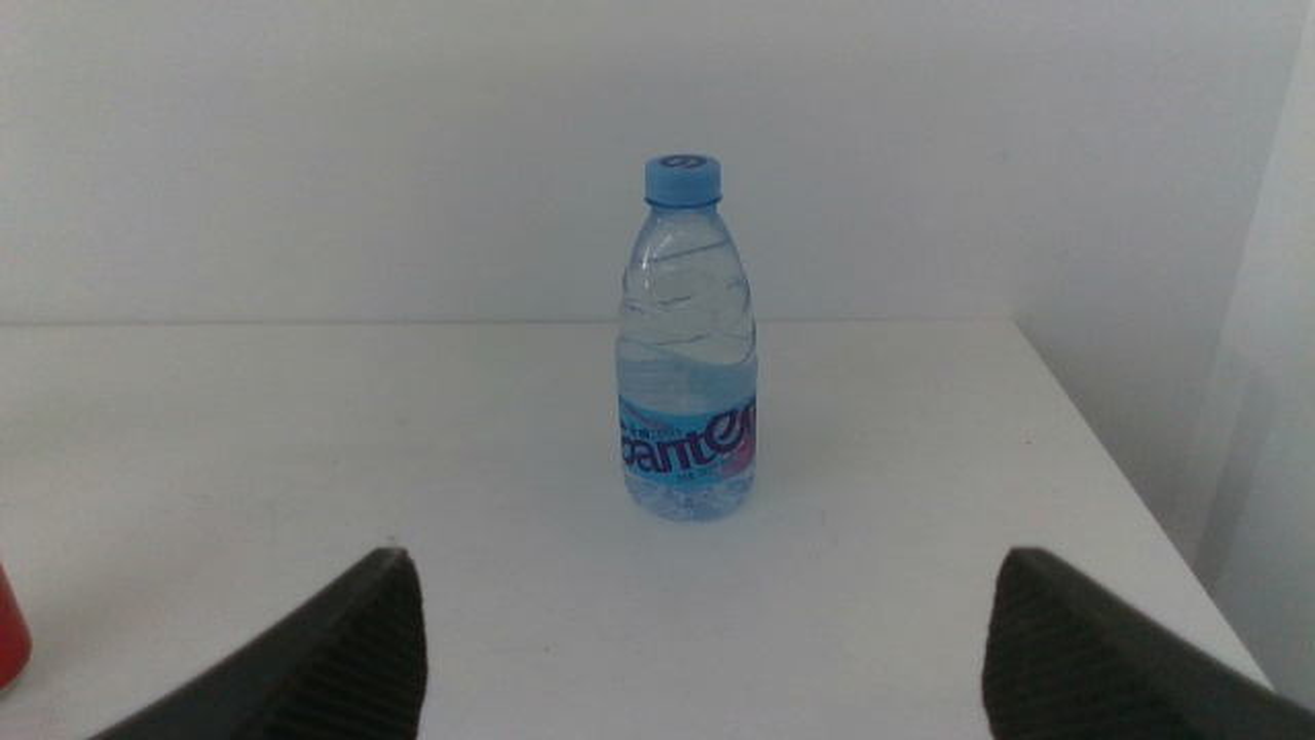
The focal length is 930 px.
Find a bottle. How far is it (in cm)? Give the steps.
Pixel: (687, 336)
Opposite edges: (687, 155), (687, 519)
Apparent size = 519 − 155 = 364 px
Real size ≈ 16.6 cm
Distance from the camera = focal length × real size ÷ apparent size = 930 × 16.6 ÷ 364 = 42.4 cm
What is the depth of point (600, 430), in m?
0.524
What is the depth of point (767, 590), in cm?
39.9
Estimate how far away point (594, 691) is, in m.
0.348
